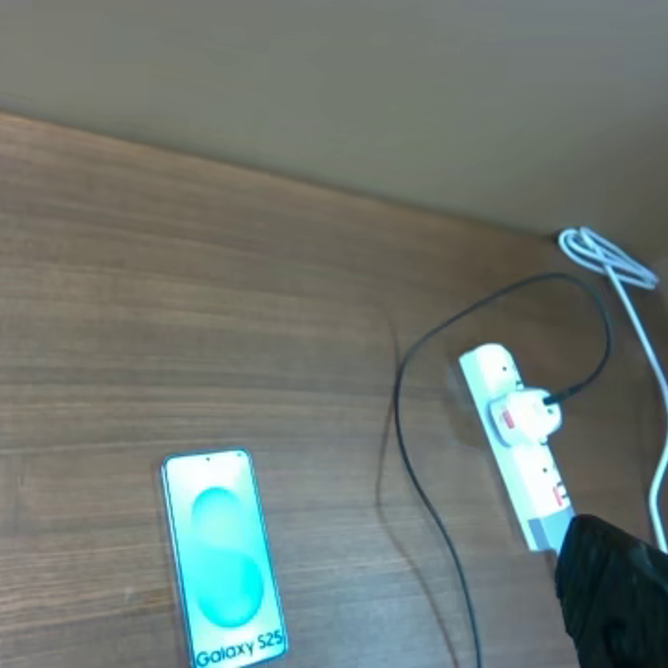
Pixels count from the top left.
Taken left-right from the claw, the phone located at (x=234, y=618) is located 0.024m to the left.
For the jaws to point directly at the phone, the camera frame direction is down.
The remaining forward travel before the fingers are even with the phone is 0.211m.
